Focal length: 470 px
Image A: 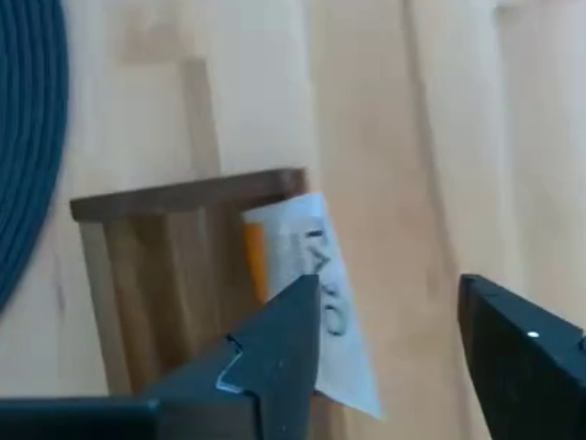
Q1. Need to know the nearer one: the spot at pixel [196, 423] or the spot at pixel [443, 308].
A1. the spot at pixel [196, 423]

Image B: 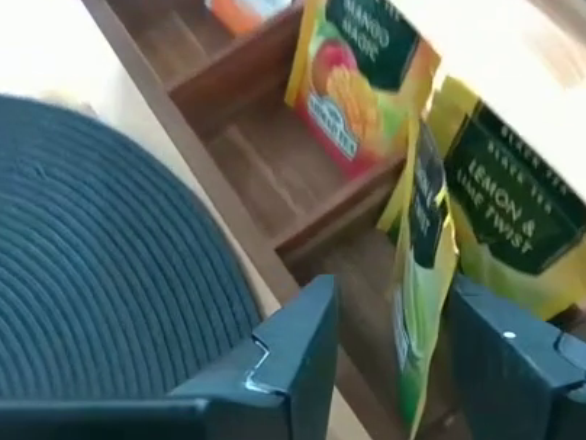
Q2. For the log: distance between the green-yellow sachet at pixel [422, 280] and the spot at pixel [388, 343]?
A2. approximately 7.4 centimeters

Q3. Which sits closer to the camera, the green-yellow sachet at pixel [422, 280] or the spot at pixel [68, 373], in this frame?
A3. the green-yellow sachet at pixel [422, 280]

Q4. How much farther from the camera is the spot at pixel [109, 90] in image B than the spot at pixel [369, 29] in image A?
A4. 4.3 centimeters

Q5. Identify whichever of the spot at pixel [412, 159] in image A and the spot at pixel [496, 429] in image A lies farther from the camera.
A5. the spot at pixel [412, 159] in image A

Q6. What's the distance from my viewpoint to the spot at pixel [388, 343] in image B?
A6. approximately 17.6 centimeters

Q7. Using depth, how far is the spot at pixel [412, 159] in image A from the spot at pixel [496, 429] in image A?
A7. approximately 14.4 centimeters

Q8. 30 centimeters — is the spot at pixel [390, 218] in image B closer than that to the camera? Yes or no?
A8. yes

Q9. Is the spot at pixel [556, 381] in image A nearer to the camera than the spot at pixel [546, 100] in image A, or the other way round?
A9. the spot at pixel [556, 381] in image A

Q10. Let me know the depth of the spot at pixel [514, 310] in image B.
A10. approximately 8.1 centimeters

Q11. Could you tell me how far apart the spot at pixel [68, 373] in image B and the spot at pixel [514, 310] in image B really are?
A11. approximately 18.2 centimeters

